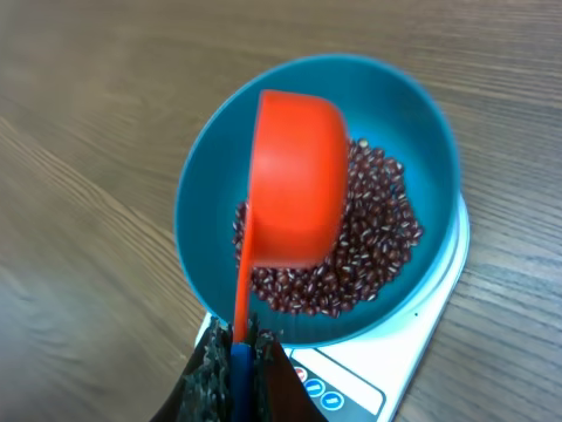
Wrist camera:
less depth (the point at (124, 120) vs the point at (417, 381)) ... point at (417, 381)
measured depth of the point at (474, 276) (centimetres) ... 25.6
Distance (the point at (124, 120), the point at (532, 130)) (centimetres) ... 42.0
the point at (556, 269) camera distance (centimetres) ... 23.9
